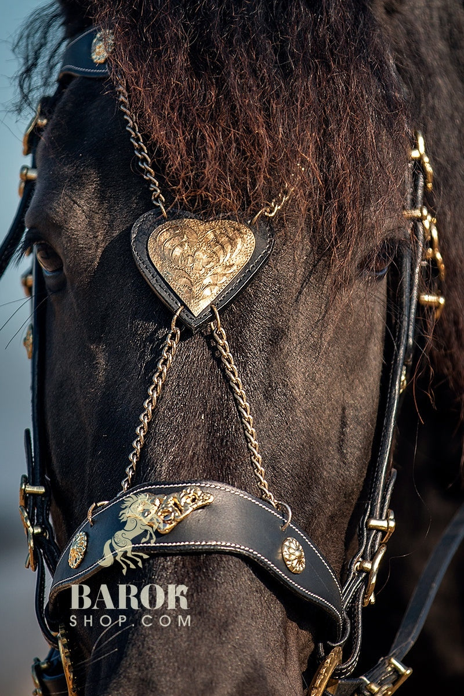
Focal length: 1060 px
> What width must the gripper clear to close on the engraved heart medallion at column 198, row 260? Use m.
0.085 meters
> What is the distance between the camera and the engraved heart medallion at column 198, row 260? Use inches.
27.4 inches
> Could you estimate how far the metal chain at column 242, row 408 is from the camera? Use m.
0.667 meters
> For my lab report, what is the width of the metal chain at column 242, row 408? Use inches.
0.3 inches
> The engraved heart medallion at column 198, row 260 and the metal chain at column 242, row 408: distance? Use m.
0.104 meters
